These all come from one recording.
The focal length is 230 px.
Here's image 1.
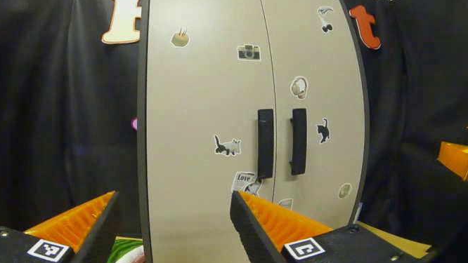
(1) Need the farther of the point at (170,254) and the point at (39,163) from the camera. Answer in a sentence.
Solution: Ranking the point at (170,254) and the point at (39,163) by depth, the farther comes out as the point at (39,163).
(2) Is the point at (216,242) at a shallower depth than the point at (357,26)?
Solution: yes
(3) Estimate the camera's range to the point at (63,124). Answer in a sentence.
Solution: The distance from the camera to the point at (63,124) is 655 millimeters.
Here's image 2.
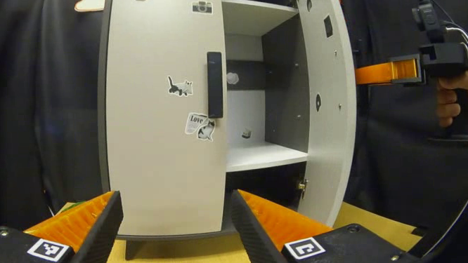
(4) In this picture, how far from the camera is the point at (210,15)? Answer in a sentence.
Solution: From where the picture was taken, the point at (210,15) is about 411 millimeters away.
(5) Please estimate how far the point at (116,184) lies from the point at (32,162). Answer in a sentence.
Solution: Measured point to point, the point at (116,184) and the point at (32,162) are 540 millimeters apart.
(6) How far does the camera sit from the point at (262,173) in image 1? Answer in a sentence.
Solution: The point at (262,173) in image 1 has a depth from the camera of 393 millimeters.
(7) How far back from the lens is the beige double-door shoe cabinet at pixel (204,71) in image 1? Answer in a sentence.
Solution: Measured from the camera, the beige double-door shoe cabinet at pixel (204,71) in image 1 is 384 millimeters away.
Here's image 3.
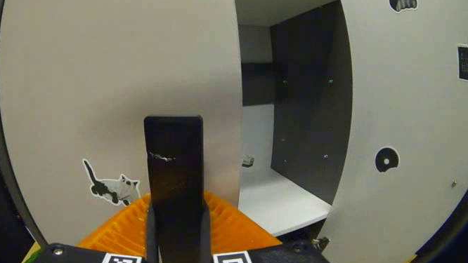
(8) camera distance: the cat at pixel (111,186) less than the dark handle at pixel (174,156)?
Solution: no
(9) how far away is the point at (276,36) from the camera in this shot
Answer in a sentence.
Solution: The distance between the camera and the point at (276,36) comes out to 258 millimeters.
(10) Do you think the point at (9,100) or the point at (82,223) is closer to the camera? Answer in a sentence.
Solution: In the depth comparison of the point at (9,100) and the point at (82,223), the closer one is the point at (9,100).
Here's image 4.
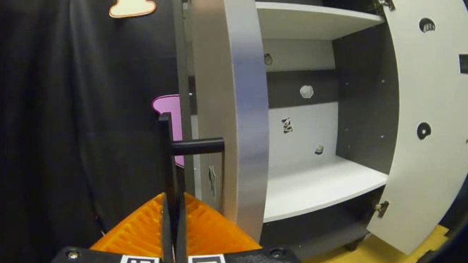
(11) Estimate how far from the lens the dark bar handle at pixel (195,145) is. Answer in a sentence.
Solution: The camera sees the dark bar handle at pixel (195,145) at a depth of 112 millimeters.
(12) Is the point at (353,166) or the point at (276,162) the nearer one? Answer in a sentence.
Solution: Comparing how far the point at (353,166) and the point at (276,162) are from the camera, the nearer is the point at (353,166).
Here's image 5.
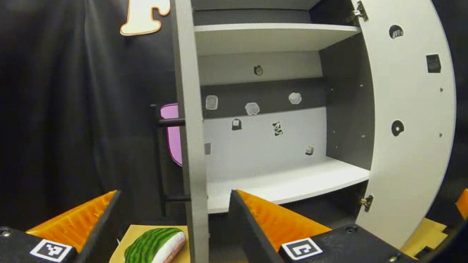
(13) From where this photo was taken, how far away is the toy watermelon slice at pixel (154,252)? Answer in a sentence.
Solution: The toy watermelon slice at pixel (154,252) lies at roughly 254 millimeters from the camera.
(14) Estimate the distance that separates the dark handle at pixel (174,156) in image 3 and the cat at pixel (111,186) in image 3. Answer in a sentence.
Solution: In the real scene, the dark handle at pixel (174,156) in image 3 and the cat at pixel (111,186) in image 3 are separated by 79 millimeters, point to point.
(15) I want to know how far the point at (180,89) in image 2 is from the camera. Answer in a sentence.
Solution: The point at (180,89) in image 2 has a depth from the camera of 412 millimeters.
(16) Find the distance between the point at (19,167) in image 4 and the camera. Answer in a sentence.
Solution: The point at (19,167) in image 4 sits 195 millimeters from the camera.
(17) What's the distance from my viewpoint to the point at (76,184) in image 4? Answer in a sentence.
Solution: The picture puts the point at (76,184) in image 4 at a depth of 317 millimeters.
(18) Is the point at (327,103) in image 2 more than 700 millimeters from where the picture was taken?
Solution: no
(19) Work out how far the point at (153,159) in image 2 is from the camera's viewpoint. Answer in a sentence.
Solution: The point at (153,159) in image 2 lies at roughly 417 millimeters from the camera.
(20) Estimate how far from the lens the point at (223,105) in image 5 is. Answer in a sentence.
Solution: Relative to the camera, the point at (223,105) in image 5 sits at a depth of 359 millimeters.
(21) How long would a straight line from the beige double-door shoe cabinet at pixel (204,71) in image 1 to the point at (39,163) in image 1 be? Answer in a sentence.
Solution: The straight-line distance between the beige double-door shoe cabinet at pixel (204,71) in image 1 and the point at (39,163) in image 1 is 623 millimeters.
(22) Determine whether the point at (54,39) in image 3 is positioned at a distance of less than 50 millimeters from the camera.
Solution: no
